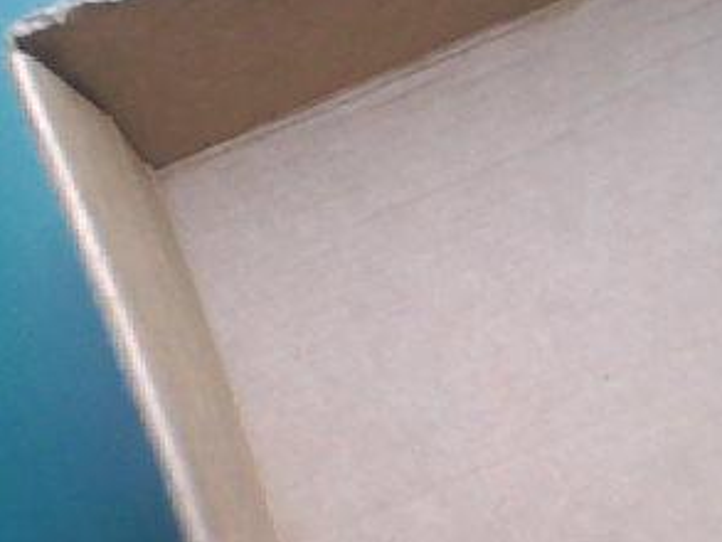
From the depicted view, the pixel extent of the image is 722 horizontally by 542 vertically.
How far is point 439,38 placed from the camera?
301 mm

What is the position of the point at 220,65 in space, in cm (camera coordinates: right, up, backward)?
(-3.0, 4.3, -25.6)

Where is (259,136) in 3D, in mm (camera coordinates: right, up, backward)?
(-25, 34, -304)

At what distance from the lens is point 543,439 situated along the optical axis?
0.967 feet

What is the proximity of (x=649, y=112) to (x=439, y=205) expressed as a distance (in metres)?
0.055

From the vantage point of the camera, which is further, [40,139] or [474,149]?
[474,149]

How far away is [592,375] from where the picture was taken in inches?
11.71

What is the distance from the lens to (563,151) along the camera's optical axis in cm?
30.6

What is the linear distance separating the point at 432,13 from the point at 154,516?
135mm

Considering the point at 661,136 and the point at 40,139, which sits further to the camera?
the point at 661,136

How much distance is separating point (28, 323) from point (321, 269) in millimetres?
74

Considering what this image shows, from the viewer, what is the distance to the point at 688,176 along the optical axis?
305 mm

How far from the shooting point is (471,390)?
0.971ft

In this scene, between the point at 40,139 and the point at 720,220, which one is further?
the point at 720,220

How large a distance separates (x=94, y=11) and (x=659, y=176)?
15.3 centimetres

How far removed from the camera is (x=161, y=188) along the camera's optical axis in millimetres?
301

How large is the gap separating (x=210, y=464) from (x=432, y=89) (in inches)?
4.91

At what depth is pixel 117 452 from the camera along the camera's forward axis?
293mm

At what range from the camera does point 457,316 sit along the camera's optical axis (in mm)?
299

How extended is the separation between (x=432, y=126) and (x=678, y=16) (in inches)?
2.55

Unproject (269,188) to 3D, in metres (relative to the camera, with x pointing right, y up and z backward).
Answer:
(-0.023, 0.021, -0.302)
